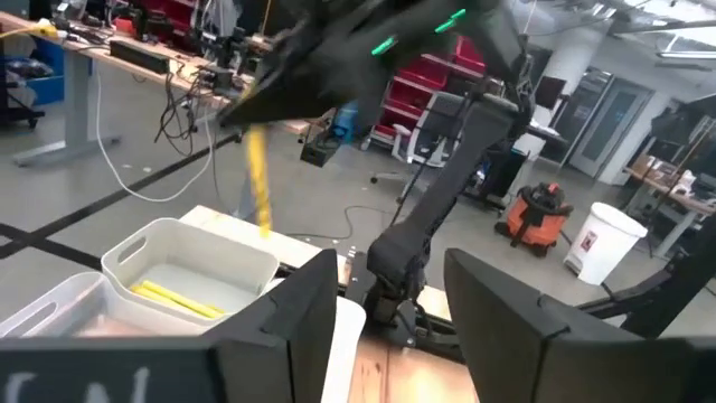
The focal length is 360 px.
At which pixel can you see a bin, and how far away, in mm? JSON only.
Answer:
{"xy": [184, 269], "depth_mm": 563}

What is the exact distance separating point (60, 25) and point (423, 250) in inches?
86.62

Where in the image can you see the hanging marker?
(257, 191)

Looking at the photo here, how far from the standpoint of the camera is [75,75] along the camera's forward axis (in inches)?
83.22

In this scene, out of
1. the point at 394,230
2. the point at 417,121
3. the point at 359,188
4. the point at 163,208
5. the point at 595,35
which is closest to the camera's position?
the point at 394,230

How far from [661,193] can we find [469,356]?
5.64 m

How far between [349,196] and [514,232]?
154.7 centimetres

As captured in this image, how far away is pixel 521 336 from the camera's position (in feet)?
0.21

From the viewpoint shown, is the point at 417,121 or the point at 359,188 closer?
the point at 359,188

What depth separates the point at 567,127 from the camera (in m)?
4.76

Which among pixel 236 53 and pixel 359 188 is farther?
pixel 359 188

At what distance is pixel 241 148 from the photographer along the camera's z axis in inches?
127.56

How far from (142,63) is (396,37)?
1876mm

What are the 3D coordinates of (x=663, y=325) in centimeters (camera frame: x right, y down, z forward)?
(42.8, 17.0, 50.7)

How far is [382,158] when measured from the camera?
4.25 meters

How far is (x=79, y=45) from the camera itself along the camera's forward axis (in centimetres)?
167.3

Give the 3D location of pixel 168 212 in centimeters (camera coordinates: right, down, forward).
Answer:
(-112.3, 4.3, 210.3)

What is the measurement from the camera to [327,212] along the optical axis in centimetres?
271.5

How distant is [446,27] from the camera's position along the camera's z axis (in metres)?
0.30
